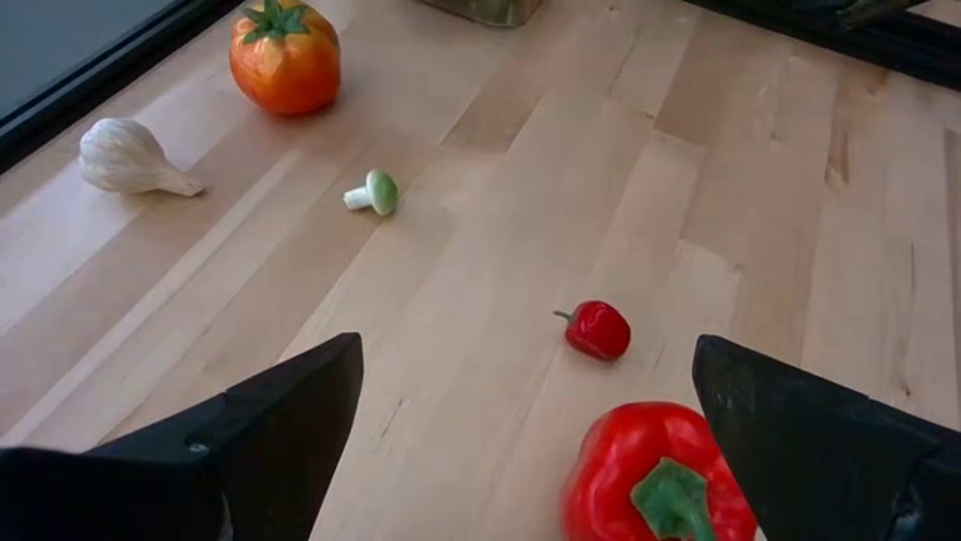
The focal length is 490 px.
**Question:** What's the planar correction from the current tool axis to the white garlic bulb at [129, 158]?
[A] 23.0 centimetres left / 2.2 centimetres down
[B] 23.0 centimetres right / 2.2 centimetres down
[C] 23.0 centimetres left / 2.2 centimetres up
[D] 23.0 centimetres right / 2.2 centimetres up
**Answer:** C

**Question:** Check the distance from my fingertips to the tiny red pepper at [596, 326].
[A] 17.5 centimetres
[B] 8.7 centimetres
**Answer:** A

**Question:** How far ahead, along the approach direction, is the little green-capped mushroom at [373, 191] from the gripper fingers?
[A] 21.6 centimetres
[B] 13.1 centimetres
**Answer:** A

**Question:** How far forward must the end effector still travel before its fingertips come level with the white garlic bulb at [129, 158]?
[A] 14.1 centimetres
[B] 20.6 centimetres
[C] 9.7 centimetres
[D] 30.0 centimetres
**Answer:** B

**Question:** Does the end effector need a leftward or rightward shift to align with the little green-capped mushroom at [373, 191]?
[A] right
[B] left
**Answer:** B

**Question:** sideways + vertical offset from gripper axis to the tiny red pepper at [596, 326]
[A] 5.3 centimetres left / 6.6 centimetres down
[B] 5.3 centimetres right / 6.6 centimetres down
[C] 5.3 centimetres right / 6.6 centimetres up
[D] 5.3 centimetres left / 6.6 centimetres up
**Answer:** B

